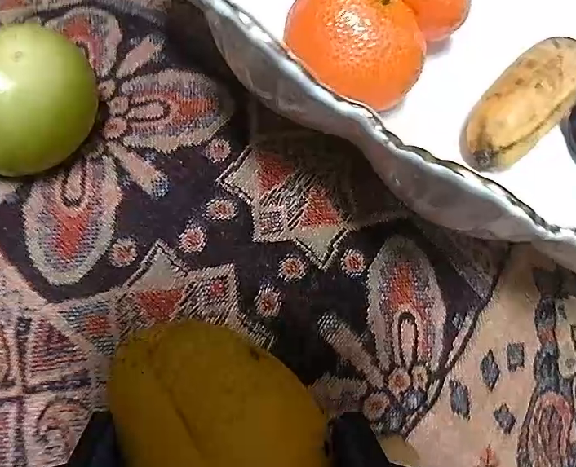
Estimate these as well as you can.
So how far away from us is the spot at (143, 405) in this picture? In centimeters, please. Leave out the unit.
10.2

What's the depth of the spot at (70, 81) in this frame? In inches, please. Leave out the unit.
5.0

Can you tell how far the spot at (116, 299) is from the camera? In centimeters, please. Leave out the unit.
13.7

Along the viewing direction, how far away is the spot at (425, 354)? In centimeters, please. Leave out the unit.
15.0

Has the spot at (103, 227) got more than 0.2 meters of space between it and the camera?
Nope

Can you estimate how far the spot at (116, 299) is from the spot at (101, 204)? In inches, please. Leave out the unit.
1.2

